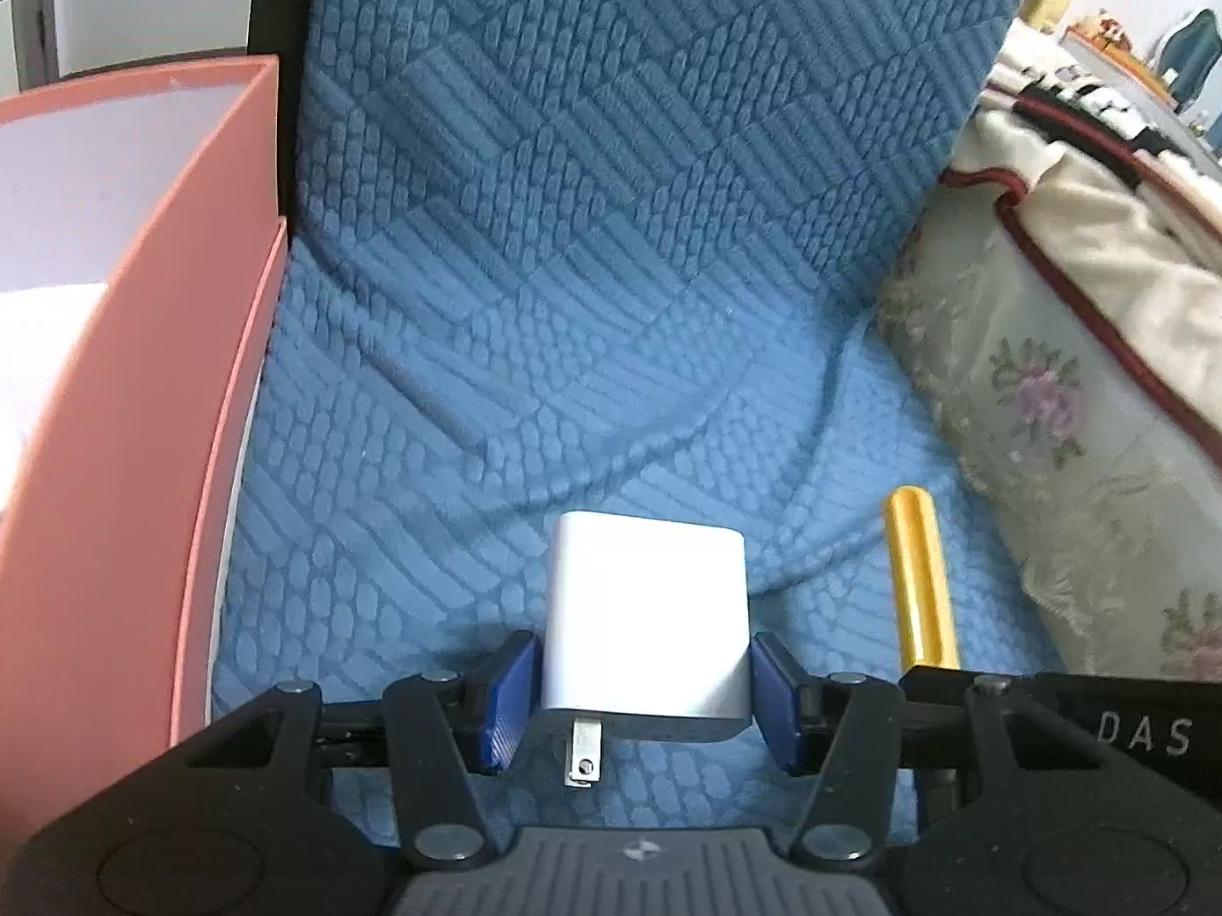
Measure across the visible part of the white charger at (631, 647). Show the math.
True size ~ 4.5 cm
Edge pixels: (544, 650), (748, 645)
Size in pixels = sqrt((748 - 544)**2 + (650 - 645)**2) = 204 px
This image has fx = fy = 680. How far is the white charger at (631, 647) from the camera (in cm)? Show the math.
Depth = focal length * true size / size in pixels = 680 * 4.5 / 204 = 15.0 cm
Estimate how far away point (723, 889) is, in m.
0.055
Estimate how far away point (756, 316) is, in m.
0.380
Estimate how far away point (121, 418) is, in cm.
12.0
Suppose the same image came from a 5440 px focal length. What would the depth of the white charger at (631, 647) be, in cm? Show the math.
Depth = focal length * true size / size in pixels = 5440 * 4.5 / 204 = 120.0 cm
